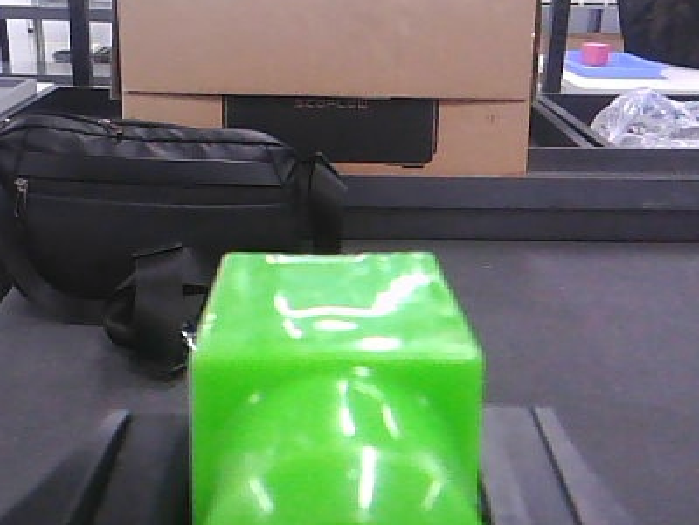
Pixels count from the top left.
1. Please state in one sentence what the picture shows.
The picture shows a shiny green block close to the camera on a dark surface, with a black bag and a cardboard box behind it.
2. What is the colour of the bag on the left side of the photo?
Black.
3. What depth would a depth sensor at the camera report for the glossy green block at 339,522?
It's about 3.1 inches away.
4. Estimate the distance between the camera and the spot at 100,153.
It's 30.8 inches away.
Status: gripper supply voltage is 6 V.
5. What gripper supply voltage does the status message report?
6 V.
6. The spot at 114,140: less than 20 inches from camera?
Nope
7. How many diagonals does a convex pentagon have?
A convex pentagon has five diagonals.
8. Depth of the spot at 348,28 from the viewer?
It's about 35.9 inches away.
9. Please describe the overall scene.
A glossy green block sits in the foreground above a dark grey surface, with dark gripper parts visible on either side of it. A black bag with zips and a strap lies to the left, and a large cardboard box stands behind. Further back on the right are clear crumpled plastic and a small pink object on a blue item.
